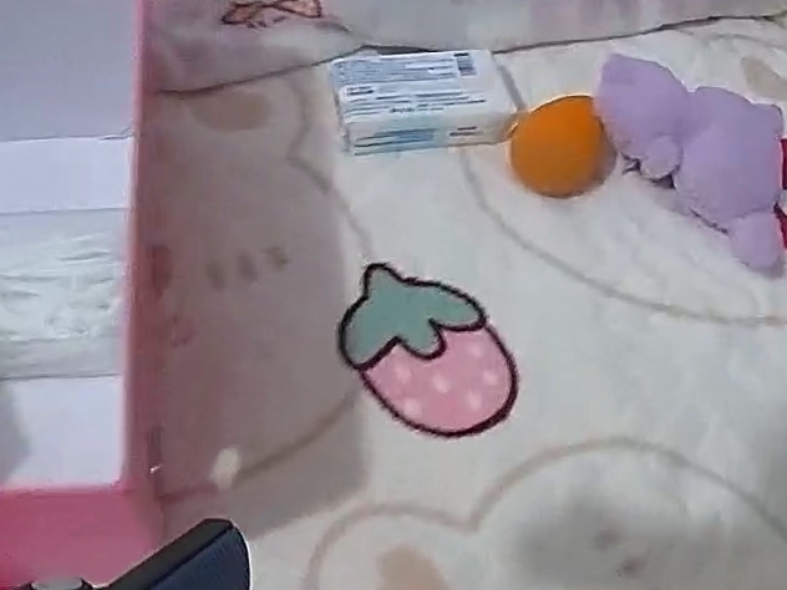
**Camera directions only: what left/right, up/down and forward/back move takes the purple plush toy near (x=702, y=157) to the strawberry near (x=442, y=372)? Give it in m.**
left by 0.115 m, down by 0.095 m, back by 0.048 m

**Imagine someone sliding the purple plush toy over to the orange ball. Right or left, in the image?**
left

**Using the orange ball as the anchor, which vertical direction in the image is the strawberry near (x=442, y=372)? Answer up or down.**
down

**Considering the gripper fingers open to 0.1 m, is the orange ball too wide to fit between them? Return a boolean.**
false

